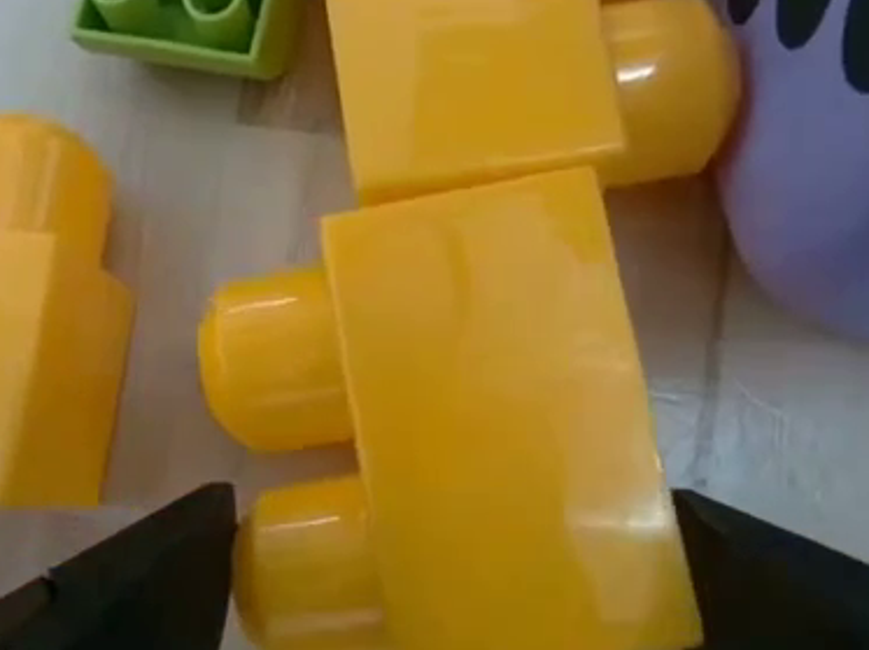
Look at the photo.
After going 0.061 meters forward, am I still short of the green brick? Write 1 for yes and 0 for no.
0
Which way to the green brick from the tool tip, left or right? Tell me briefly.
Left, that's it.
